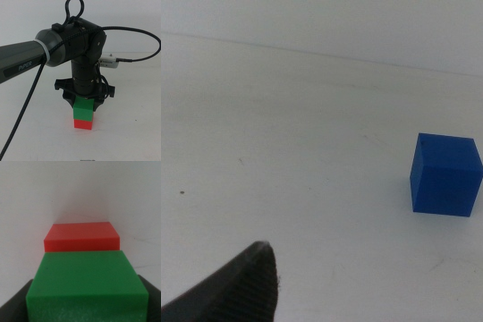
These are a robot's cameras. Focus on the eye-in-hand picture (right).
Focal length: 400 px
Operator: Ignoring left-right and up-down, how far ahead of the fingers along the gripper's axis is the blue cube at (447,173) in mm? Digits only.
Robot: 207
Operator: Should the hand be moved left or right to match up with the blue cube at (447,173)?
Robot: right
